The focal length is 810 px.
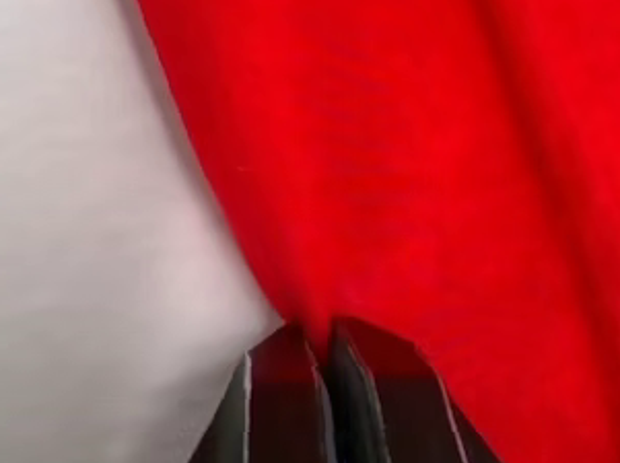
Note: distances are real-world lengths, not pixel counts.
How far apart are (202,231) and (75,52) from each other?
0.027 m

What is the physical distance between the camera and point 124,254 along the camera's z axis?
0.095 meters

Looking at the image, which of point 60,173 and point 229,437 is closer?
point 229,437

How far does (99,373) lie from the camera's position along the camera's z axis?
92 millimetres

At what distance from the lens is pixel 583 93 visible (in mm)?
110

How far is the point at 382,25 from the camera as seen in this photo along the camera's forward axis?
4.19 inches

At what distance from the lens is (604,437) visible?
3.95 inches

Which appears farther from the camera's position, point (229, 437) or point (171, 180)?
point (171, 180)

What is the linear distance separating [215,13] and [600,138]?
0.053 metres

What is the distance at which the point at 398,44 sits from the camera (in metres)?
0.107

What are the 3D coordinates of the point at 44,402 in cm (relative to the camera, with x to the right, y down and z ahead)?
(-3.0, 1.9, 8.9)

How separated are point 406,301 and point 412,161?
0.059 feet

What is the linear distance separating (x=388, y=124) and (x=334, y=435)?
43mm

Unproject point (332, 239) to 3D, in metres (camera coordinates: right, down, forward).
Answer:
(0.003, 0.001, 0.097)

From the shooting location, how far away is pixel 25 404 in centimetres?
8.9

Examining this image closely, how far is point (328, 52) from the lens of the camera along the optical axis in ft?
0.337

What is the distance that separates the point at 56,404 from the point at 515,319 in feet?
0.187

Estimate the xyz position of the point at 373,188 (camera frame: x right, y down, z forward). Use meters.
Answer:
(0.008, -0.005, 0.101)

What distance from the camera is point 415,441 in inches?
2.71
